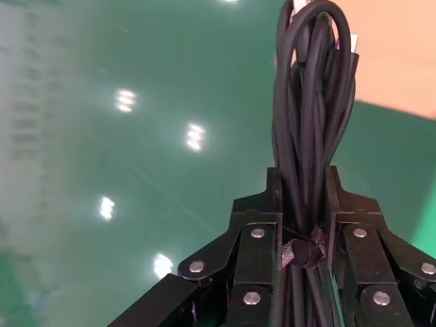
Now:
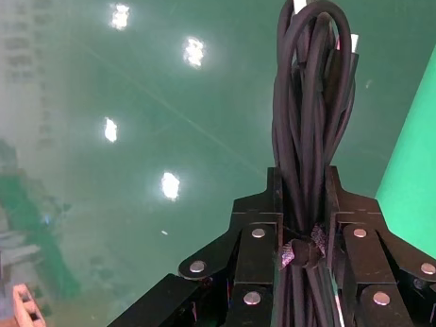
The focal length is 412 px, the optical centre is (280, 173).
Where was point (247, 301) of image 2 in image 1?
on the gripper
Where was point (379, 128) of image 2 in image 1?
hidden
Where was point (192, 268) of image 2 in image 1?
on the gripper
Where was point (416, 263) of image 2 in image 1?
on the gripper
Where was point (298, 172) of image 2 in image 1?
on the gripper
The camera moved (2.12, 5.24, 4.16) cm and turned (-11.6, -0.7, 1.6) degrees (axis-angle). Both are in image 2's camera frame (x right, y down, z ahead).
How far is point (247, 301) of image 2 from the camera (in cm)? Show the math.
Match in image 1: it moves with the camera, so can't triangulate
Depth by eye ≈ 9.2 cm
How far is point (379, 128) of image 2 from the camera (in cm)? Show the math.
Match in image 1: hidden, so can't triangulate
Depth by eye ≈ 42.7 cm
